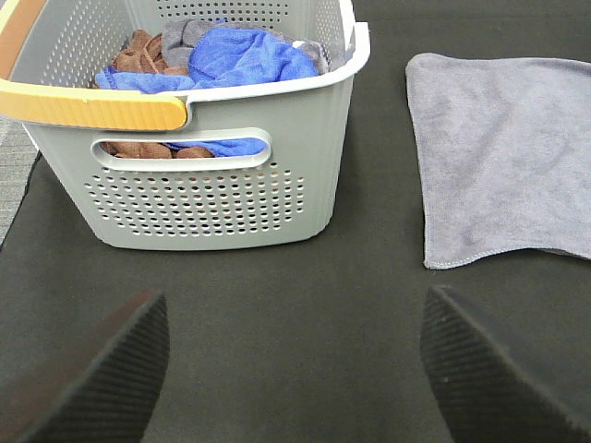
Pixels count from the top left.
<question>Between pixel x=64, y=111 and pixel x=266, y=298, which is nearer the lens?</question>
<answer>Pixel x=64, y=111.</answer>
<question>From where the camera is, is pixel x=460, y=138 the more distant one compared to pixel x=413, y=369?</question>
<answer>Yes.</answer>
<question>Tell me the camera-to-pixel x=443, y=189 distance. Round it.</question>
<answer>47 centimetres.</answer>
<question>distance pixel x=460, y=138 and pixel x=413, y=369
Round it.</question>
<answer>28 centimetres.</answer>
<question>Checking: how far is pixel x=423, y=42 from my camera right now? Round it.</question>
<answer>66 centimetres.</answer>
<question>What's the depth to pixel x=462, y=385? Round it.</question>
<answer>10 centimetres.</answer>
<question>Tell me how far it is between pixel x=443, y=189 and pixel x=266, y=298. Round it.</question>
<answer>22 centimetres.</answer>
